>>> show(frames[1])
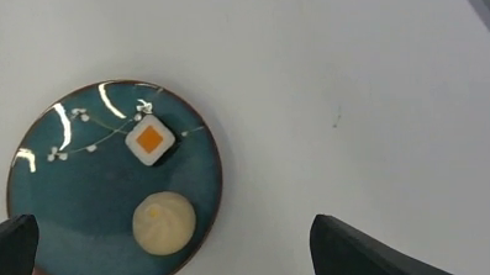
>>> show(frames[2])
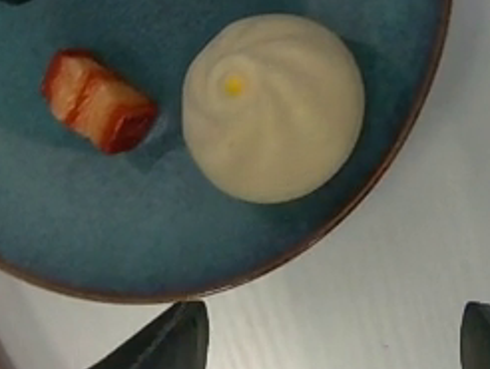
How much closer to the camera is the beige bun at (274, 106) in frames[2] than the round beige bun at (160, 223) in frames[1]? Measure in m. 0.198 metres
